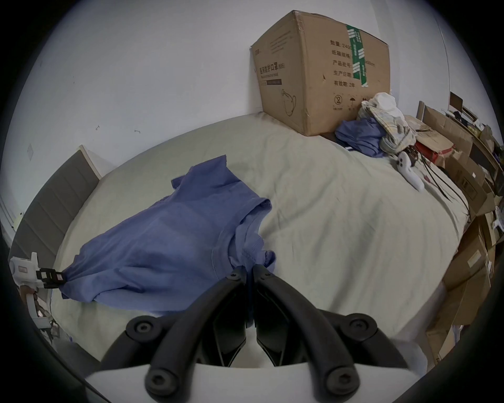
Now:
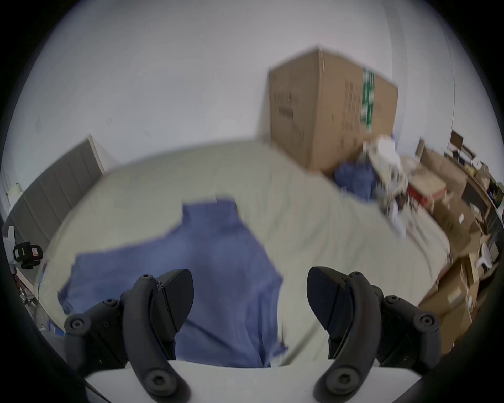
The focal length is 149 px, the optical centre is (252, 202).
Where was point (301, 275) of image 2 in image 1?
[313, 238]
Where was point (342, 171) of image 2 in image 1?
[343, 130]
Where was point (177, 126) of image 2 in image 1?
[166, 117]
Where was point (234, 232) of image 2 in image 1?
[227, 198]
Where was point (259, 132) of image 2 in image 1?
[250, 109]
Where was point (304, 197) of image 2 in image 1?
[305, 157]
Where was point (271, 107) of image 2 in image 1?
[259, 83]
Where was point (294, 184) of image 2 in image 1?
[292, 147]
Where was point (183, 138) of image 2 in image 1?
[175, 128]
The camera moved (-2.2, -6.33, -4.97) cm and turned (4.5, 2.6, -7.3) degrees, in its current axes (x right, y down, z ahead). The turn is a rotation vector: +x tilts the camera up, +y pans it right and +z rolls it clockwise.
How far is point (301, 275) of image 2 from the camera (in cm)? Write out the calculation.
Same point in image 1: (313, 238)
Lens distortion: too large to triangulate
Depth ~ 27.4 cm
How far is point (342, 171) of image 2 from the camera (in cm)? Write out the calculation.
Same point in image 1: (343, 130)
Lens distortion: too large to triangulate
Depth ~ 53.3 cm
